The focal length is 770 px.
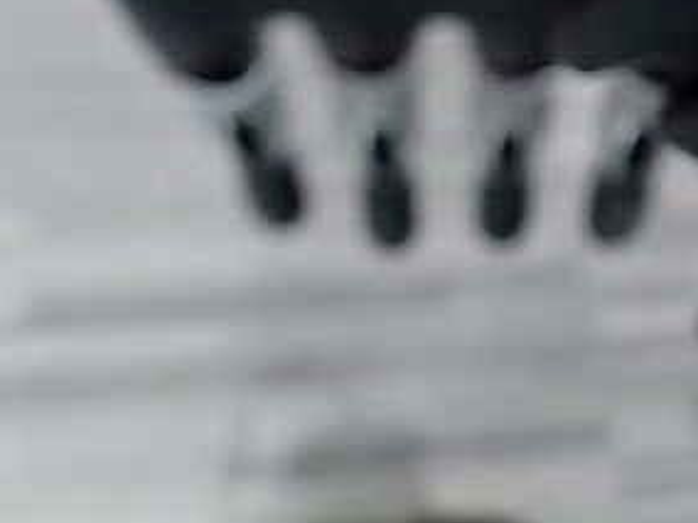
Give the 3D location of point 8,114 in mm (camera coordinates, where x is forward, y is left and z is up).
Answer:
(678, 258, 109)

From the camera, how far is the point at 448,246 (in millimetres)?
637

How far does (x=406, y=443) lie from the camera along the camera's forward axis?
0.57 meters

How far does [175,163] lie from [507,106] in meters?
0.54

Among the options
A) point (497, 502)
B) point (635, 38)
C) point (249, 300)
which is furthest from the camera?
point (249, 300)

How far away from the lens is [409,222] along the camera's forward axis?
20.3 centimetres

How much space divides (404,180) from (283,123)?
0.119ft

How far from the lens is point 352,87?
0.454 feet

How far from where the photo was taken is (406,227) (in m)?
0.21

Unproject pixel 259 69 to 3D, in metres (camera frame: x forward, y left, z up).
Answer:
(0.133, 0.013, 0.030)

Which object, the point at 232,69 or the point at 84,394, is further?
the point at 84,394

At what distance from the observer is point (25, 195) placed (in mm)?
652

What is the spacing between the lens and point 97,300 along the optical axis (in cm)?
62.0

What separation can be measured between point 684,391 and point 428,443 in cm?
21.7

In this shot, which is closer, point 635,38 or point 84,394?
point 635,38

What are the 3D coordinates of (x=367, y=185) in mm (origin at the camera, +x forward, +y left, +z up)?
(180, -5, 17)

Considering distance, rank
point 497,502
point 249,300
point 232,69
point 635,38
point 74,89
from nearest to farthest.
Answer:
point 635,38
point 232,69
point 497,502
point 249,300
point 74,89

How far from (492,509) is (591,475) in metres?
0.08

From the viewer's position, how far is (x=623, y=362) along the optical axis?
0.60 meters

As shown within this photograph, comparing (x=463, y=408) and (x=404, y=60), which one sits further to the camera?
(x=463, y=408)

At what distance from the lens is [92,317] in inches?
24.21

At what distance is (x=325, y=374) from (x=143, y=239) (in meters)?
0.17

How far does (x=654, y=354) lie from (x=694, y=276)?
0.273ft
